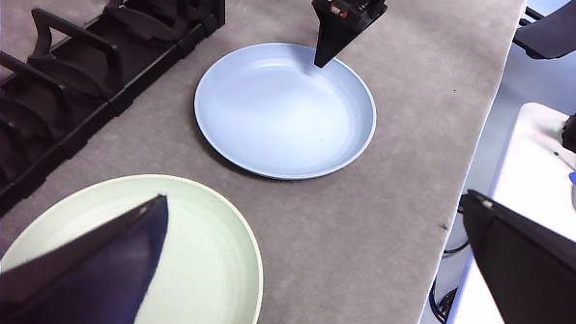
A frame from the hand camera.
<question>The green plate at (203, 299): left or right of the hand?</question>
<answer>Left.</answer>
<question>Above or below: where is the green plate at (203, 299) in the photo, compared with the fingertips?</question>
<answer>Below.</answer>
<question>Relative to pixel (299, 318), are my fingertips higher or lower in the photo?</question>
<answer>Higher.</answer>
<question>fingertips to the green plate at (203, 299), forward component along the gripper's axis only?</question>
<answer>About 171 mm.</answer>
